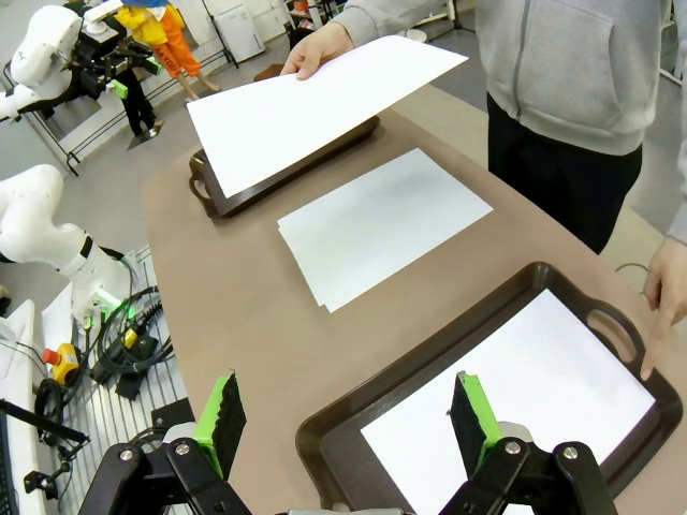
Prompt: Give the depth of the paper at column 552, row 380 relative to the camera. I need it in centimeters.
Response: 39.6 centimeters.

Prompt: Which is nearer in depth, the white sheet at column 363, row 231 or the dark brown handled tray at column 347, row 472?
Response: The dark brown handled tray.

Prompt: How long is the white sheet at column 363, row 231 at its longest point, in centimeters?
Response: 29.6 centimeters.

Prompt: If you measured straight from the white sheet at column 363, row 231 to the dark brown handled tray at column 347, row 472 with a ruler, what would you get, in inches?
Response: 14.2 inches.

